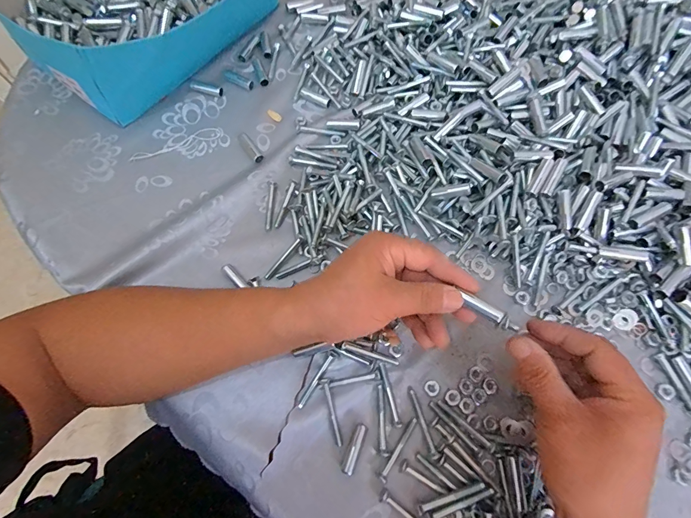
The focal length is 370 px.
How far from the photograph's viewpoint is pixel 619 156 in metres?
0.391

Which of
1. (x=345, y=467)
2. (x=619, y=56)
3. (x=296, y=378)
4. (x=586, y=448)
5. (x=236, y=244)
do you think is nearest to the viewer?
(x=586, y=448)

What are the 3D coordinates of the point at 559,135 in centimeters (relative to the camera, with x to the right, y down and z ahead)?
(23.6, -13.7, 40.5)

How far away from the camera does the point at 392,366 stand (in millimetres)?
336

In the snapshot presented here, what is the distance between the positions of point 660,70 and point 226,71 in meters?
0.512

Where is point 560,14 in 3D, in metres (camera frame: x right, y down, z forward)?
(0.268, -0.306, 0.456)

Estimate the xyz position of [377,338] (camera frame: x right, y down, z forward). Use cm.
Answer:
(3.0, 7.4, 34.1)

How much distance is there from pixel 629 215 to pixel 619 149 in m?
0.099

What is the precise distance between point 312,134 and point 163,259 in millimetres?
214

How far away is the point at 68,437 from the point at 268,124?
3.412 feet

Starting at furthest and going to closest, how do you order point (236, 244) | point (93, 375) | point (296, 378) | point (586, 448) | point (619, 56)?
point (619, 56)
point (236, 244)
point (296, 378)
point (93, 375)
point (586, 448)

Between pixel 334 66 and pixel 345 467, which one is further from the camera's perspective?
pixel 334 66

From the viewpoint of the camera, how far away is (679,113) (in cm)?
40.9

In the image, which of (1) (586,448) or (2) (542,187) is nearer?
(1) (586,448)

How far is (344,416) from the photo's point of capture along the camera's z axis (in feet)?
1.054

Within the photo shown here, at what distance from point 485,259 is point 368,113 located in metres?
0.215

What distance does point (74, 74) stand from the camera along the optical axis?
0.386 meters

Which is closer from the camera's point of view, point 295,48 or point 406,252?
point 406,252

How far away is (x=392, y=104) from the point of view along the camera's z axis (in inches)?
16.53

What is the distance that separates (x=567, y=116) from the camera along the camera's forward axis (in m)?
0.392

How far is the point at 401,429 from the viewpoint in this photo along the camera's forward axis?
0.319 m

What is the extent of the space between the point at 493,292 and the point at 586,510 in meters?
0.186

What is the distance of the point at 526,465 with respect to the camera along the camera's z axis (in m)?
0.301
